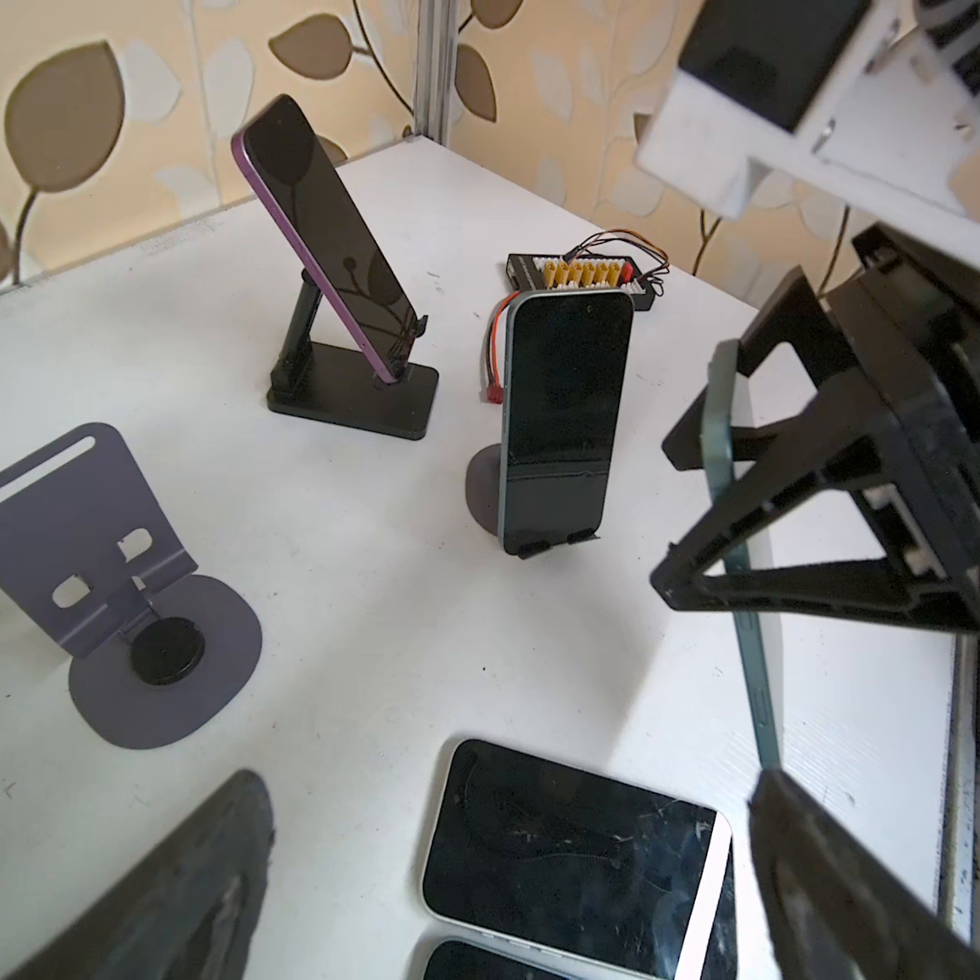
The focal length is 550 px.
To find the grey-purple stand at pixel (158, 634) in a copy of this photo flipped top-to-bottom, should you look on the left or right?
left
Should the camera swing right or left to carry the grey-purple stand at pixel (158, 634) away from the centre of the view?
right
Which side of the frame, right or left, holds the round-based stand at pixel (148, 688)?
left
